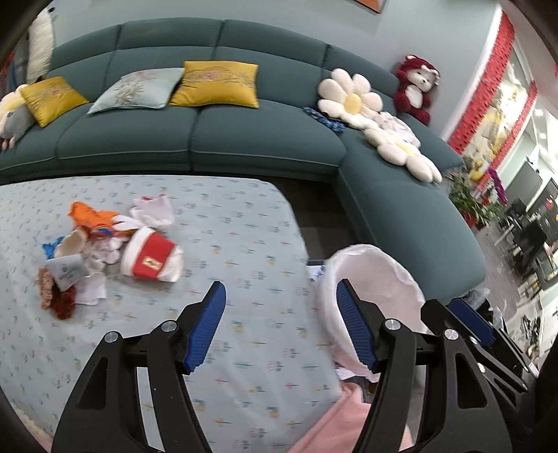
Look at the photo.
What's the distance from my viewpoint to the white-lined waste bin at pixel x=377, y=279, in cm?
45.5cm
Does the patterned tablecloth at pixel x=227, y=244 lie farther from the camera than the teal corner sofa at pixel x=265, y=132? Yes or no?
no
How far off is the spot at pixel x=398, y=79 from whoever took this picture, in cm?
125.3cm
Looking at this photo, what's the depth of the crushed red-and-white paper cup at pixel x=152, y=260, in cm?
27.8cm
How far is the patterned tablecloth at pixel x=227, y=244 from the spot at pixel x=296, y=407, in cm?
28.9cm
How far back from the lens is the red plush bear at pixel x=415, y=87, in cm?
123.7cm
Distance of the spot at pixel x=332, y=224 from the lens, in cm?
114.3cm
